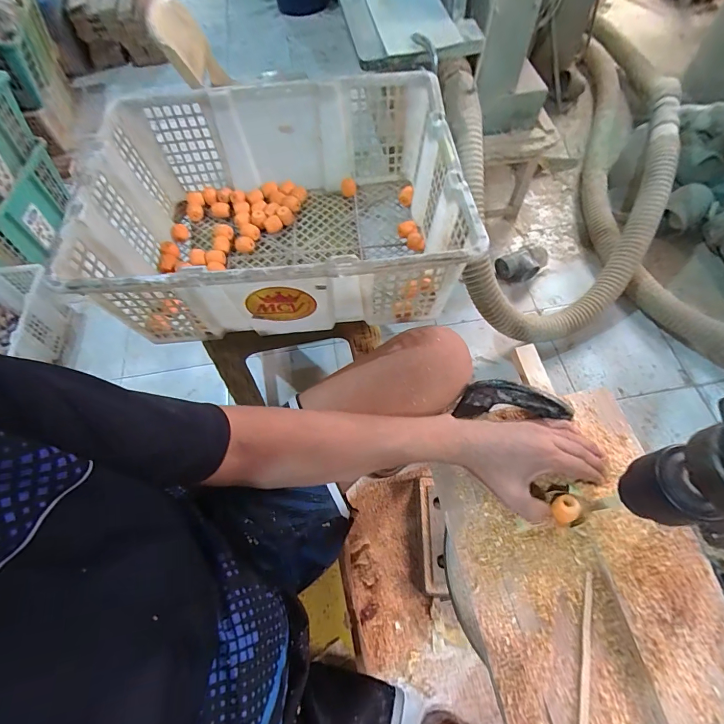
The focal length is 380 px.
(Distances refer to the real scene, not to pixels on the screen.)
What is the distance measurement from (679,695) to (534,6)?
42.19 inches

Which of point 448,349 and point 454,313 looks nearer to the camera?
point 448,349

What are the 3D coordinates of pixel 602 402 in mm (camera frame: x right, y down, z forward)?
(298, 50, 473)

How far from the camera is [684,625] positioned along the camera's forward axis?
0.358m

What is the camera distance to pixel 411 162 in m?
0.650

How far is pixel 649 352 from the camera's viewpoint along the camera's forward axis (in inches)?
39.47

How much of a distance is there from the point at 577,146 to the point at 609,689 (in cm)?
155.9

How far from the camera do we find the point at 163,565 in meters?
0.278

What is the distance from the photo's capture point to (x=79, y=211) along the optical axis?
17.39 inches

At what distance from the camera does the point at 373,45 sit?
2.600 feet

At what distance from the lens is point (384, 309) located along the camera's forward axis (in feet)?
1.668

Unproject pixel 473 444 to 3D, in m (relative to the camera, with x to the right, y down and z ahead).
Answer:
(0.115, 0.085, 0.395)

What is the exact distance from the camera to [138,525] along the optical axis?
26.5cm

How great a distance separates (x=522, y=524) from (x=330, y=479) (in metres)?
0.209

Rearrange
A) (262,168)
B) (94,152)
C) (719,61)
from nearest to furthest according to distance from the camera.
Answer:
(94,152) → (262,168) → (719,61)

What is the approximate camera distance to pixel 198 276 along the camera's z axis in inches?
15.52

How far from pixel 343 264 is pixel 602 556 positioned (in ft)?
1.280

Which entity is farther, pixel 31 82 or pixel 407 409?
pixel 31 82

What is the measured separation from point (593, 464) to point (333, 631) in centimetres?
36.8

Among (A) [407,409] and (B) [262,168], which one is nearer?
(A) [407,409]

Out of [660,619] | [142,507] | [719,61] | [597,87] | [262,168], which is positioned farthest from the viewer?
[597,87]

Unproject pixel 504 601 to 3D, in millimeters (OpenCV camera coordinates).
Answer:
(142, 239, 381)

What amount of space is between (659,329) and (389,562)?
926mm
